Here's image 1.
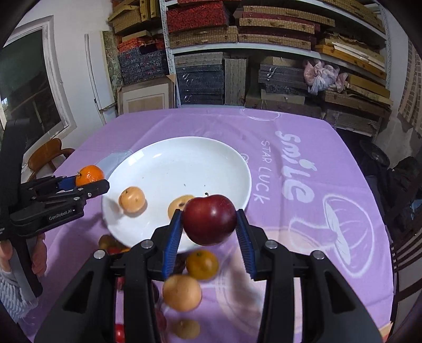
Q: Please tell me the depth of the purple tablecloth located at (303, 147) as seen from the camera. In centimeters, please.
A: 35.5 cm
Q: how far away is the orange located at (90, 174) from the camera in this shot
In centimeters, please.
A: 17.5 cm
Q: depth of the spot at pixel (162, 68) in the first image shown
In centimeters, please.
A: 116.9 cm
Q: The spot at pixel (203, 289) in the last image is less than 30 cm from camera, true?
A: Yes
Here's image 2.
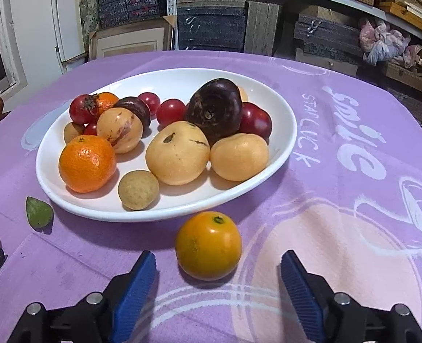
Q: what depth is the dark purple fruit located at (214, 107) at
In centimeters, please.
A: 16.3 cm
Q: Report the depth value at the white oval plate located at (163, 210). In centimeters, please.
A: 11.8 cm
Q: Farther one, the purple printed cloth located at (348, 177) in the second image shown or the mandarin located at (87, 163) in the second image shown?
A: The purple printed cloth
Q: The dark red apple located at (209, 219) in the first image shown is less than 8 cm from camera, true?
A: No
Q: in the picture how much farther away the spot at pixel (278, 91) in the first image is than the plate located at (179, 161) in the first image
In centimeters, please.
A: 67.3 cm
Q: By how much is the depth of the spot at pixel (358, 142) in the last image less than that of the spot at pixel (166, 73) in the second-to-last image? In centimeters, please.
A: 95.6 cm
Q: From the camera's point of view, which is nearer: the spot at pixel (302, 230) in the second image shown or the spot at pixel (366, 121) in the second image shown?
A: The spot at pixel (302, 230) in the second image shown
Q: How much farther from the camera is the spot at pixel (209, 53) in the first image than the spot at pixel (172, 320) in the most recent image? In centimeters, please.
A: 89.4 cm
